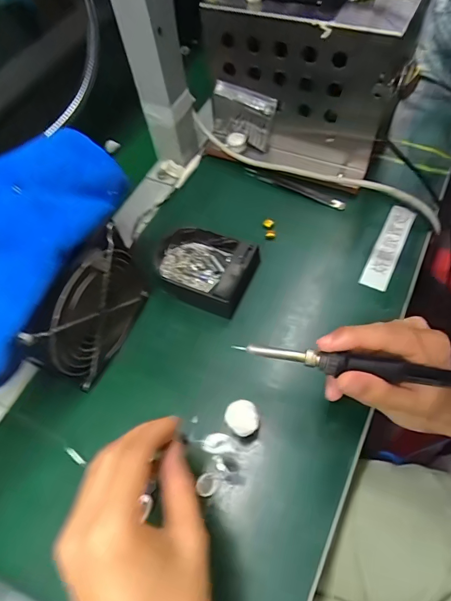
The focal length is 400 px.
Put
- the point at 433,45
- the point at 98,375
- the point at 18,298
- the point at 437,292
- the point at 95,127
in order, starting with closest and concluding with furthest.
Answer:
the point at 18,298
the point at 98,375
the point at 433,45
the point at 95,127
the point at 437,292

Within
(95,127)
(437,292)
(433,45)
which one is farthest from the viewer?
(437,292)

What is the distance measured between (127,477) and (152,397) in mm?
170

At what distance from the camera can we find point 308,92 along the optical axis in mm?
426

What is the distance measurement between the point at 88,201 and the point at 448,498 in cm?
47.3

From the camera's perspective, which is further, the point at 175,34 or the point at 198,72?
the point at 198,72

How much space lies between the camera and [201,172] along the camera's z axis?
0.505m

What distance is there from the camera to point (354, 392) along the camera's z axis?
27.1 centimetres

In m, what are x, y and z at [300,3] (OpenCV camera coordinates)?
(0.069, -0.274, 0.365)

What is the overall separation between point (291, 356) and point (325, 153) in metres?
0.304

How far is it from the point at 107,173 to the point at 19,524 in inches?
11.45

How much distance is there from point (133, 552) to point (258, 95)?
43.7cm

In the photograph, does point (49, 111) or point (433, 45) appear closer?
point (433, 45)

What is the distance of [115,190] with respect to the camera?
0.330m

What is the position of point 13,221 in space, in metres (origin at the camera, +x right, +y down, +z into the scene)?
(-0.142, -0.053, 0.269)

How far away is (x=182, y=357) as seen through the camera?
39.2 cm

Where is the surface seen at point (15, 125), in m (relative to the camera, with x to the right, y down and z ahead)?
(-0.300, -0.250, 0.571)

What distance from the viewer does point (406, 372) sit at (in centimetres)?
28.0

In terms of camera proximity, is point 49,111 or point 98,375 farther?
point 49,111

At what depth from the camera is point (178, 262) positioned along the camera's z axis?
1.404 ft

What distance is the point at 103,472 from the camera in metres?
0.218

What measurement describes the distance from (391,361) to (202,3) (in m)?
0.389

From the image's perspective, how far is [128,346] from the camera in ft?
1.250
